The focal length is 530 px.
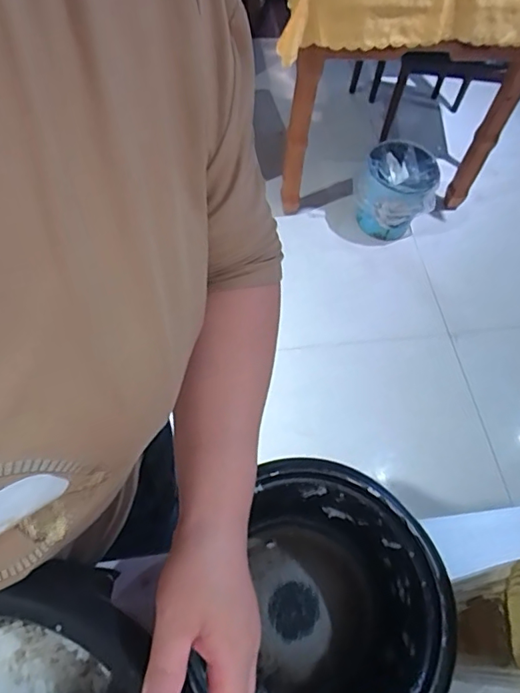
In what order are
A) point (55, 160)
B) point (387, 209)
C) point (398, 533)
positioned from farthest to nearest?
point (387, 209) → point (398, 533) → point (55, 160)

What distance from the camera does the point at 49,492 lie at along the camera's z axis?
24.3 cm

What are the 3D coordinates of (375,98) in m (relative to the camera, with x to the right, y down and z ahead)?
(0.438, -0.944, 2.001)

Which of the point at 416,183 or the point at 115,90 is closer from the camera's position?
the point at 115,90

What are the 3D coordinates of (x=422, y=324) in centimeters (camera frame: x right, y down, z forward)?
(51.3, -7.1, 166.1)

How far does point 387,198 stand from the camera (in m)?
1.570

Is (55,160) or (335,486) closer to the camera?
(55,160)

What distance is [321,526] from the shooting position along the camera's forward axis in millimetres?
566

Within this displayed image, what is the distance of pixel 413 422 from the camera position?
5.243 ft

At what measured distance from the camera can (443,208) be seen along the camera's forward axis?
182.5 cm

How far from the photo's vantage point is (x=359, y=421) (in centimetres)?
164.3

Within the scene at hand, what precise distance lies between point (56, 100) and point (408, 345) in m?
1.577

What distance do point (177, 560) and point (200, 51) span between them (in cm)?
27.1

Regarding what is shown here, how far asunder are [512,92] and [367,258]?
61.0 cm

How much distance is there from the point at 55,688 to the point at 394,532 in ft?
0.977

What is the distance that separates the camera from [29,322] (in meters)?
0.207

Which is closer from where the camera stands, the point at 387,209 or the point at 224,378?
the point at 224,378

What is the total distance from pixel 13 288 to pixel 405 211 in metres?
1.549

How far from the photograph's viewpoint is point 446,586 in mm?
459

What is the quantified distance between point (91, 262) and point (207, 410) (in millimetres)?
161

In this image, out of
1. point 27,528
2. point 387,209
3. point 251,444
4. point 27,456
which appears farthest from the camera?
point 387,209

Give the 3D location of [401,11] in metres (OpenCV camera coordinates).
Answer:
(0.312, -0.738, 1.157)

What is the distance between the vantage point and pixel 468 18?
1203 millimetres
